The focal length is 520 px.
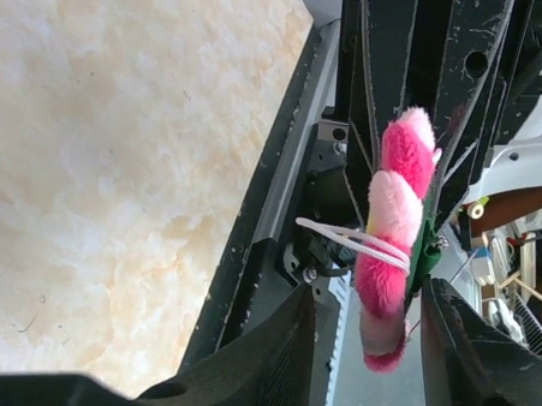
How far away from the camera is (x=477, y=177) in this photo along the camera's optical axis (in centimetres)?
21.3

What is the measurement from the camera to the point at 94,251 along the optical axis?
12.09 inches

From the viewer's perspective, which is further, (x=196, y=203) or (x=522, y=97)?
(x=196, y=203)

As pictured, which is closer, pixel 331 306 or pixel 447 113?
pixel 447 113

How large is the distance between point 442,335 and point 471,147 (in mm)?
117

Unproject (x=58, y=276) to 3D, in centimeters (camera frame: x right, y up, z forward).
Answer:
(-10.5, -3.8, 28.6)

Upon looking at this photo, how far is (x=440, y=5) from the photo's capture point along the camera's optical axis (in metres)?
0.17

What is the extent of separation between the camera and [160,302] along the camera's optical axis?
334mm

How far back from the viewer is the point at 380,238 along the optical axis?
127 mm

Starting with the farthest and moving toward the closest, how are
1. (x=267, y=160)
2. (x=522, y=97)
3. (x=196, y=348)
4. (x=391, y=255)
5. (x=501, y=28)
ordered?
(x=267, y=160)
(x=196, y=348)
(x=522, y=97)
(x=501, y=28)
(x=391, y=255)

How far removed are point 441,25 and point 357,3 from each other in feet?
0.12

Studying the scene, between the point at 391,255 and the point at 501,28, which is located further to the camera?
the point at 501,28

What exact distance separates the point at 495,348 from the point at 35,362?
0.23m

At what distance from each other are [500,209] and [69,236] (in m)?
0.81

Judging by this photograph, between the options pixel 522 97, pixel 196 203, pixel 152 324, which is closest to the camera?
pixel 522 97

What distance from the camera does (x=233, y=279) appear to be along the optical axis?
0.40 metres

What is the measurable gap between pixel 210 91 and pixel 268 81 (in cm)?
9.6

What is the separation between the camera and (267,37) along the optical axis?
53.1 cm

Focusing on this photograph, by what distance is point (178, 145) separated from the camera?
386mm

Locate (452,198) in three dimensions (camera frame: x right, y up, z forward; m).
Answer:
(0.073, 0.002, 0.202)

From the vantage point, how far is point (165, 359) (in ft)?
1.06

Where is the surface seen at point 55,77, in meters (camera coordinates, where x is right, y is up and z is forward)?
(-0.117, 0.070, 0.319)

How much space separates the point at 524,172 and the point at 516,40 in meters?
0.23
